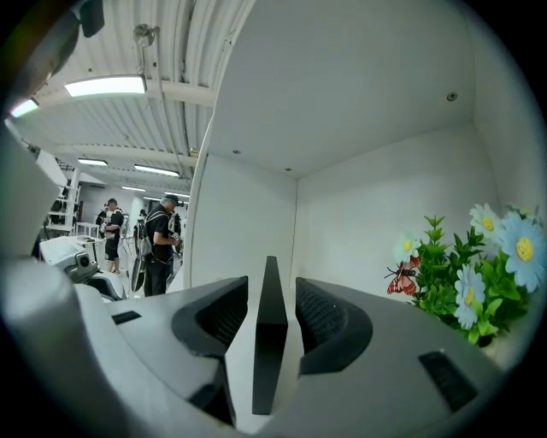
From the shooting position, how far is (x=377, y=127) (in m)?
0.131

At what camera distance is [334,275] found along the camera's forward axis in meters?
0.225

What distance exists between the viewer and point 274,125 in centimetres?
16.8

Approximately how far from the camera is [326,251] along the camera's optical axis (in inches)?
9.86

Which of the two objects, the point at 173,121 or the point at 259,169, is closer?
the point at 259,169

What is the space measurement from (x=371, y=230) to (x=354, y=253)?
0.164 feet

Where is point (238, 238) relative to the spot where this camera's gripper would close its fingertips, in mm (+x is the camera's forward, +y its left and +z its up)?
(169, 71, 5)

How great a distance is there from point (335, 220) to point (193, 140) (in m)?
2.856

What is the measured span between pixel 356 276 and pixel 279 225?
8.07 inches

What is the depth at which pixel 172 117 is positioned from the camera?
138.4 centimetres

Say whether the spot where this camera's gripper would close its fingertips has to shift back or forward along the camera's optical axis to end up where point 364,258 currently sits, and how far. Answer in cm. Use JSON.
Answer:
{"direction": "forward", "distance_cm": 7.5}

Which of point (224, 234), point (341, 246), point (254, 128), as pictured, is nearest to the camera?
point (254, 128)

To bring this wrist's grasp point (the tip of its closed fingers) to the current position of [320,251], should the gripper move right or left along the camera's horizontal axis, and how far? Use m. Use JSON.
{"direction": "right", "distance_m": 0.109}

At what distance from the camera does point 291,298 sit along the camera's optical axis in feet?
0.882

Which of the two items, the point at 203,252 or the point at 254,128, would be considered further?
the point at 203,252

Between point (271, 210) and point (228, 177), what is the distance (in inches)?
5.02

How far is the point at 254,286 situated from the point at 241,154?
0.991 feet

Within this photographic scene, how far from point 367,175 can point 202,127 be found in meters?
2.439

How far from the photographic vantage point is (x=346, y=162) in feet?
0.747

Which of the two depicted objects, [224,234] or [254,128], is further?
[224,234]

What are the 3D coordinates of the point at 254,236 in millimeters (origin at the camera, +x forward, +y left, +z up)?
(294, 44, -47)

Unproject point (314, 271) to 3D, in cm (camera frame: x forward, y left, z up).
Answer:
(27.1, -9.1, -12.4)

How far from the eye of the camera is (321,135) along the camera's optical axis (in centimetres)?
17.7

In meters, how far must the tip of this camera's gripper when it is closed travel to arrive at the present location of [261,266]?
0.208

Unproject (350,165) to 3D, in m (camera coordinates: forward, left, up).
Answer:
(0.219, -0.150, 0.099)

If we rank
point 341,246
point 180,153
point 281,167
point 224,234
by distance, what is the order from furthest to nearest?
point 180,153 > point 281,167 > point 224,234 > point 341,246

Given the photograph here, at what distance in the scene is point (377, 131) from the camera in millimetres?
137
